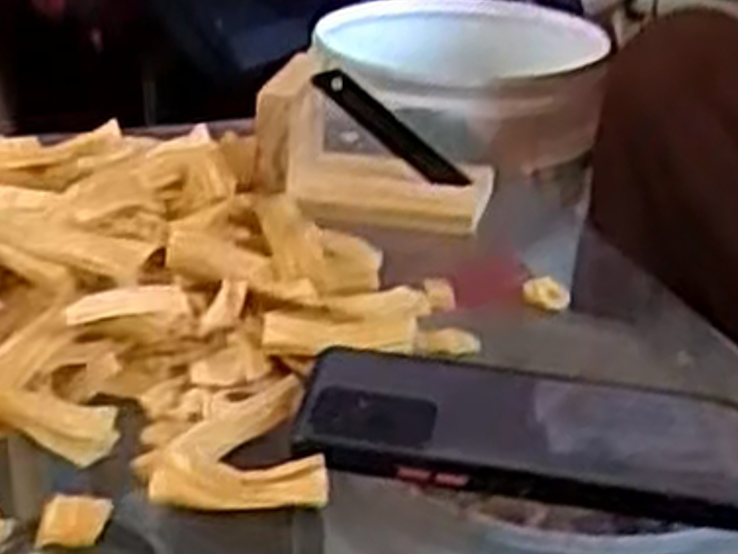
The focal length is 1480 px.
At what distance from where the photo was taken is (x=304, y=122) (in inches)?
29.98

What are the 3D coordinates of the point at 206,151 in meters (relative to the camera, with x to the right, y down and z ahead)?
(-0.077, -0.059, 0.703)

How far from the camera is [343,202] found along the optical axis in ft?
2.439

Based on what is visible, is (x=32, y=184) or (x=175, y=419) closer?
(x=175, y=419)

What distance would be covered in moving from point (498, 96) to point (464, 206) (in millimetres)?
573

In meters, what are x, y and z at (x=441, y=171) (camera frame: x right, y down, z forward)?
(0.038, -0.055, 0.785)

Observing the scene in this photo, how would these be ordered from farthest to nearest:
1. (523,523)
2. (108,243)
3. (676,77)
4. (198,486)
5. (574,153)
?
(574,153) > (676,77) > (523,523) > (108,243) > (198,486)

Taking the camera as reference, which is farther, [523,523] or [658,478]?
[523,523]

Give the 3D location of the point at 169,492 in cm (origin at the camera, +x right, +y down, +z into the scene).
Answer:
(-6.9, 7.5, 51.0)

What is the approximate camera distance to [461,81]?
4.283 feet

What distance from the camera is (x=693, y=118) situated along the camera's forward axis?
0.947 metres

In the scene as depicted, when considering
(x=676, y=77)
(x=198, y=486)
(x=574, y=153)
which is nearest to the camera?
(x=198, y=486)

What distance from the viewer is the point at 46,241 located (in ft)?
2.026

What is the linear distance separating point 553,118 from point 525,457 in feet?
2.723

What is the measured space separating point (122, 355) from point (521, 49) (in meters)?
0.848

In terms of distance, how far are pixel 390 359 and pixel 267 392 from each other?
5.1cm

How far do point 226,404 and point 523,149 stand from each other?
0.790 m

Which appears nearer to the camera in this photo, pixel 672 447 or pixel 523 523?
pixel 672 447

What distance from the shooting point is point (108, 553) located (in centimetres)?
51.2

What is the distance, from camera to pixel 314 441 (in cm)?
52.3

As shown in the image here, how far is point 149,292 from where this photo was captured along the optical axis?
593mm

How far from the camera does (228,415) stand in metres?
0.558

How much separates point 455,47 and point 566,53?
0.127 meters
